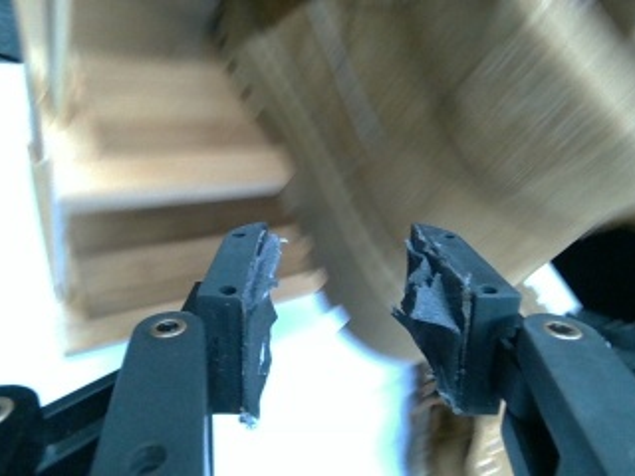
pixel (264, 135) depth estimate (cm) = 22.9
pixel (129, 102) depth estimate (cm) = 19.9
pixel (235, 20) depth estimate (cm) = 24.0
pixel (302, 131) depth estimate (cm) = 22.1
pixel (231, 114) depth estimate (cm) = 22.6
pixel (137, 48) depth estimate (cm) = 22.1
